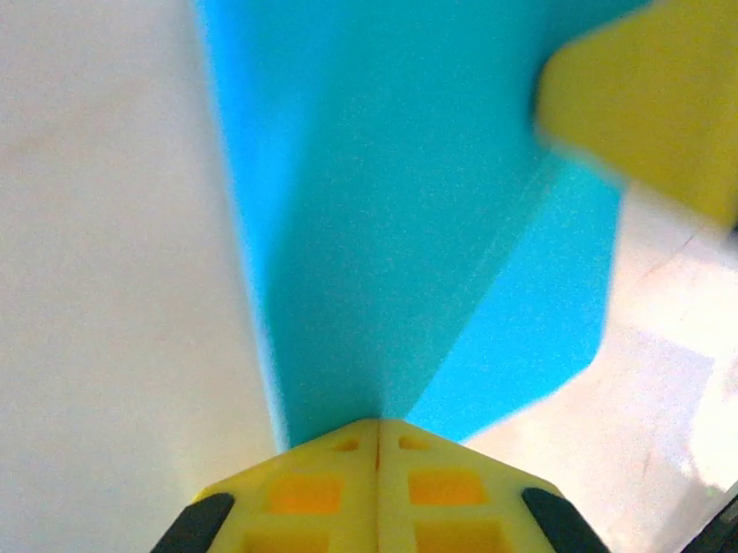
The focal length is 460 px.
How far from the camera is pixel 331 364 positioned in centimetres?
8.2

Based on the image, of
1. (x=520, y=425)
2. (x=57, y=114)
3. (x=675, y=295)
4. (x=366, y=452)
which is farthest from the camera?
(x=675, y=295)

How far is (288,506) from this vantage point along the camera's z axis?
0.07 meters

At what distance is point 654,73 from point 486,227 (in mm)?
38

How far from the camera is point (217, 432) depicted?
7.3cm

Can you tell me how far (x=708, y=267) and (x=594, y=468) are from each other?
3.33 inches

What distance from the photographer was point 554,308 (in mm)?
116

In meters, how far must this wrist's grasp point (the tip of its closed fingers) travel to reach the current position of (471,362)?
0.03

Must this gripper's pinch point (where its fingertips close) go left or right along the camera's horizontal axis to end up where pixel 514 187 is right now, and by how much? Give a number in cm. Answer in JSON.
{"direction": "right", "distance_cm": 2.8}

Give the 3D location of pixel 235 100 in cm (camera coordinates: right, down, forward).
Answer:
(-1.7, -2.3, 5.8)

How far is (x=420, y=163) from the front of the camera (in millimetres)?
78

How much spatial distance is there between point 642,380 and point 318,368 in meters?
0.14

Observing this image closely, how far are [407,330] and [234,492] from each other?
0.04 m

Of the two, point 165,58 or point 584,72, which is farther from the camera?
point 584,72

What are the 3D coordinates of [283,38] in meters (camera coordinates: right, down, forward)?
(-0.011, -0.031, 0.059)

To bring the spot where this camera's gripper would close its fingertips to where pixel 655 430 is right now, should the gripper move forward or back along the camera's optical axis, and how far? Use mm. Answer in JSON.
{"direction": "forward", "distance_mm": 97}

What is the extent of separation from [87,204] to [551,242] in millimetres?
93

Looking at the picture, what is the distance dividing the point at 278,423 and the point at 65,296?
0.04 meters

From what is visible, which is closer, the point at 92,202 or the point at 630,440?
the point at 92,202

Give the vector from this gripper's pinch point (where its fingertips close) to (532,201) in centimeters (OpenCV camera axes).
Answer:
(3.3, -5.1, 0.4)

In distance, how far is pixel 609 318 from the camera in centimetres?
13.4

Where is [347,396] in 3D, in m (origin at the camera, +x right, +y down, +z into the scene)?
(-0.004, 0.023, 0.087)

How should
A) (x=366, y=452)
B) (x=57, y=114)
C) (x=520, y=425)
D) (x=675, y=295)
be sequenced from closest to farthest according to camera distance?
(x=57, y=114) → (x=366, y=452) → (x=520, y=425) → (x=675, y=295)

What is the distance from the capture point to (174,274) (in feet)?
0.20

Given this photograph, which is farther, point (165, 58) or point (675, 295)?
point (675, 295)

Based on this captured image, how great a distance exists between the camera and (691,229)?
0.476 ft

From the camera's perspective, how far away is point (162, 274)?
0.06 m
